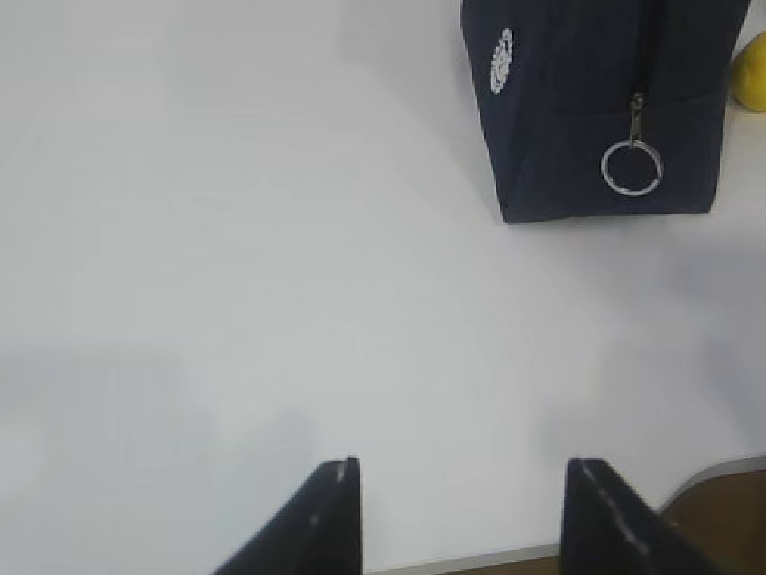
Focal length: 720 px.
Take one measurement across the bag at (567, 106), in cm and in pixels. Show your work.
Physical size ≈ 12.8 cm
Opposite edges: (478, 106), (723, 106)
Apparent size = 723 − 478 = 245 px
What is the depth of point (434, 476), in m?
0.321
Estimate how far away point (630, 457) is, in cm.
32.6
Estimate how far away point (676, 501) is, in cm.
32.0
